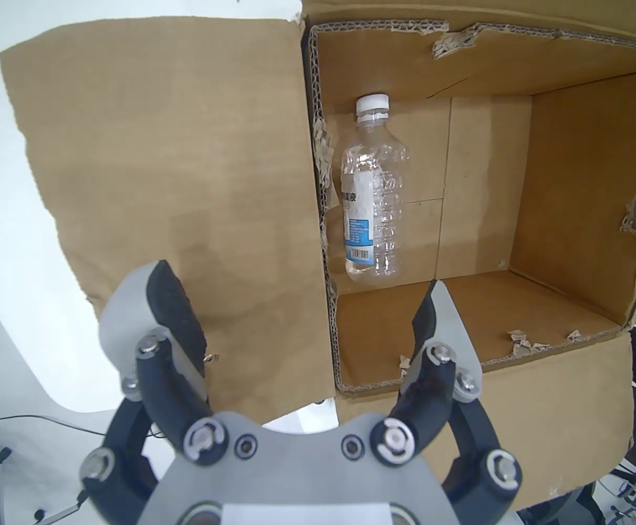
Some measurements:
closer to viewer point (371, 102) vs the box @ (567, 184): Point (371, 102).
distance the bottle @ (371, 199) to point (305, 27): 15.2 centimetres.
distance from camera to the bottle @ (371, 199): 24.8 centimetres.
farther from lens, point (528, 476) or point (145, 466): Point (528, 476).
